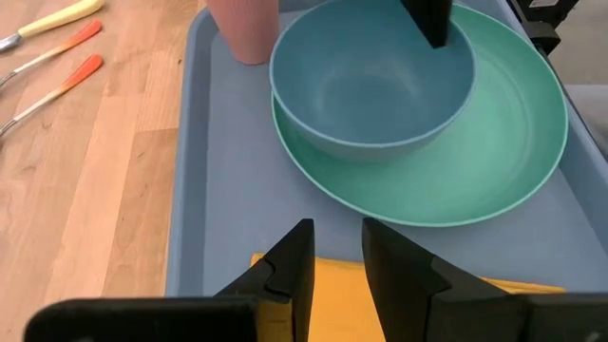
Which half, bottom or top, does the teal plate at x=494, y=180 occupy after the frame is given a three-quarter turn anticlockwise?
bottom
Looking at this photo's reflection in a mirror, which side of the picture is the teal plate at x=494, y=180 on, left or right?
left
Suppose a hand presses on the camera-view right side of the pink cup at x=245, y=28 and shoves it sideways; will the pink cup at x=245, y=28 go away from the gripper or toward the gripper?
away from the gripper
